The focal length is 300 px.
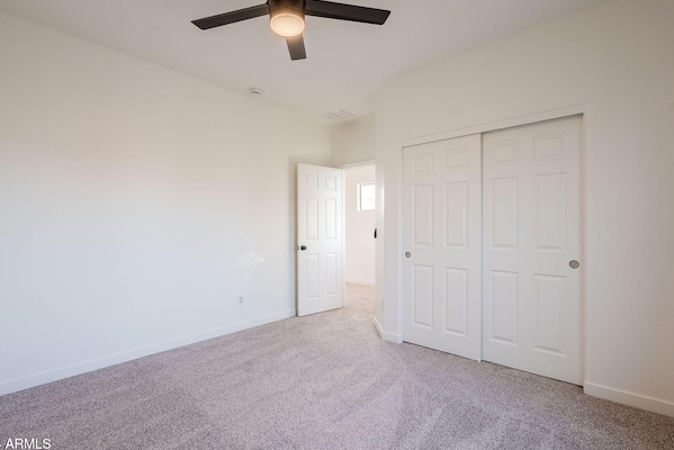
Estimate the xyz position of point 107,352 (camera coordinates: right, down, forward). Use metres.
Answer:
(-2.09, 1.16, 2.69)

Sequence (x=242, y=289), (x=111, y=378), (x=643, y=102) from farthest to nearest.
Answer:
1. (x=242, y=289)
2. (x=111, y=378)
3. (x=643, y=102)

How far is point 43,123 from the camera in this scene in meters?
2.39

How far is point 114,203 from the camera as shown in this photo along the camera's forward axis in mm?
2742

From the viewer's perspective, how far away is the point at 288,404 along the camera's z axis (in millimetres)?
2126

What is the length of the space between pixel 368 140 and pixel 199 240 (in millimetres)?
2648

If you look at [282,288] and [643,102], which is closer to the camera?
[643,102]

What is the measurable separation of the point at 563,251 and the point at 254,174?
3295 mm

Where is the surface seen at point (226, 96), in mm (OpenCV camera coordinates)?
(-1316, -1531, 3559)

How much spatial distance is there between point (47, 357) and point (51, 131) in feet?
6.06

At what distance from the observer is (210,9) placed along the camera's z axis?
2.26 meters

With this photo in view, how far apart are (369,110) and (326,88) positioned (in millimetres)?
877

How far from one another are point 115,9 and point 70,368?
2899 millimetres

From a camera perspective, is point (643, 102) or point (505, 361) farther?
point (505, 361)

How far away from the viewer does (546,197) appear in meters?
2.52

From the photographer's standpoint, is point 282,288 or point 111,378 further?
point 282,288

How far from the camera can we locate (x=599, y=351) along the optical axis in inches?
88.5

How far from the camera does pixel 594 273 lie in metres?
2.26

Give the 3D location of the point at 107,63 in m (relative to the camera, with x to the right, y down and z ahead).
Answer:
(-2.09, -1.47, 2.70)

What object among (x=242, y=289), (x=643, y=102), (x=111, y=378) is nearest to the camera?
(x=643, y=102)

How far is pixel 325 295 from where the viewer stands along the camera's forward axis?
449 cm

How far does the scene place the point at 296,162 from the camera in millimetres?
4370

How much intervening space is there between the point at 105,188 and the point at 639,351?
14.4 ft
